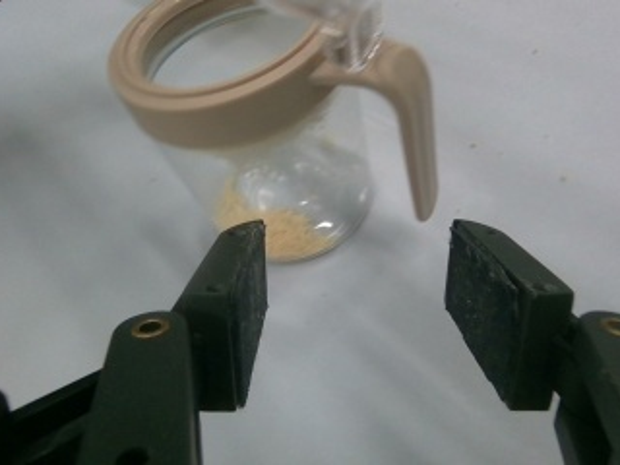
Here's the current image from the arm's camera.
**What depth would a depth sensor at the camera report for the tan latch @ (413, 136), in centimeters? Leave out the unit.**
12.5

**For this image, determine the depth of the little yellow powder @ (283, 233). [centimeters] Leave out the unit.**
19.8

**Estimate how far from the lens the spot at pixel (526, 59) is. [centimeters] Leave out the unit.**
22.7

